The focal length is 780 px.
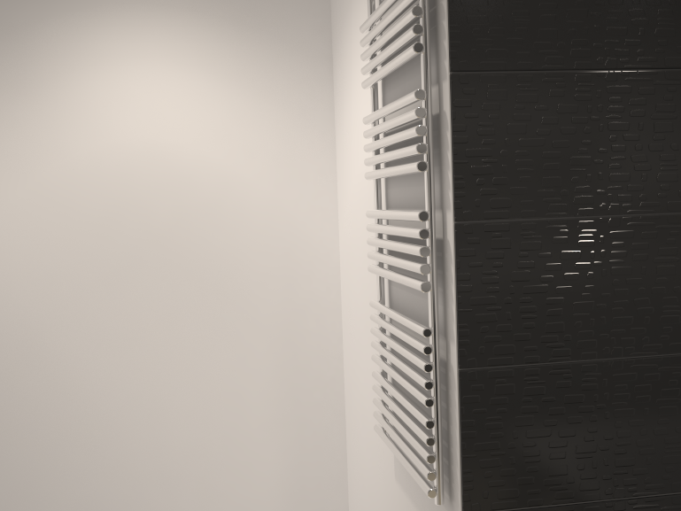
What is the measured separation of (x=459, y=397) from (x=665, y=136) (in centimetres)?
65

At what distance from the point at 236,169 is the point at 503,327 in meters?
1.32

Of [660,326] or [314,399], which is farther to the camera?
[314,399]

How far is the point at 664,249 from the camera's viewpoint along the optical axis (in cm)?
156

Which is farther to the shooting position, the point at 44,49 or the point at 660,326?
the point at 44,49

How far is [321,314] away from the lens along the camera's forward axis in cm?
266

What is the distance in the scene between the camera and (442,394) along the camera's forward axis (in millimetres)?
1607

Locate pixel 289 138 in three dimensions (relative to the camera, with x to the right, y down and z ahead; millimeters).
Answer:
(-172, -390, 2604)

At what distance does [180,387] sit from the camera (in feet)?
8.50

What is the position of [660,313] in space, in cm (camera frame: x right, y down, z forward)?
(63, 11, 157)

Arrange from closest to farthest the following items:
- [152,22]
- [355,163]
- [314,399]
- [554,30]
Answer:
[554,30], [355,163], [152,22], [314,399]

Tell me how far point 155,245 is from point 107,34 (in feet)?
2.27

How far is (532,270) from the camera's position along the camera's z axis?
1.52m

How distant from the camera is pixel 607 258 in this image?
1544 millimetres

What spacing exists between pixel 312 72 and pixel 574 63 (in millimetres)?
1249

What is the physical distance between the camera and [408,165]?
1.58 m

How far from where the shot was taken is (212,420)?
8.58ft

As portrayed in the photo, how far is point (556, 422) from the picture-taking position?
1.55 m

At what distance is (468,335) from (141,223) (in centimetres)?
139

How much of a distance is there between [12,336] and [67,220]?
0.41m

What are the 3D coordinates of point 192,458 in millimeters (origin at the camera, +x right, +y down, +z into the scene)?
(-493, 675, 2611)

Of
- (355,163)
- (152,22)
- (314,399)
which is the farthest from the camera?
(314,399)
